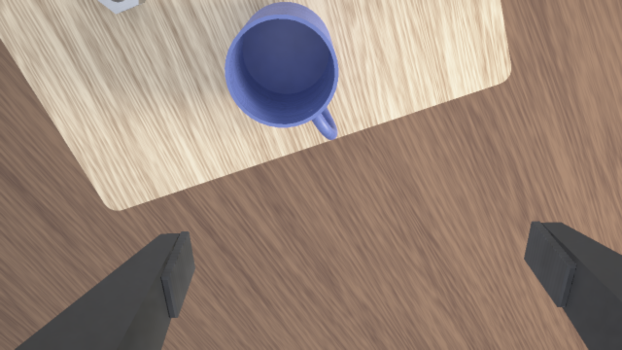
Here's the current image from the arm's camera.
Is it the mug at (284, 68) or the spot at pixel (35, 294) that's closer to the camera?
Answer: The mug at (284, 68).
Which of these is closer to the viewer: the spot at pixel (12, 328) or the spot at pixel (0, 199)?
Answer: The spot at pixel (0, 199).
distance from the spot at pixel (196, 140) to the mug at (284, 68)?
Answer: About 119 millimetres.
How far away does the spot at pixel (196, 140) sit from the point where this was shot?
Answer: About 481 millimetres.
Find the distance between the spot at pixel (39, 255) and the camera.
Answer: About 541 millimetres.
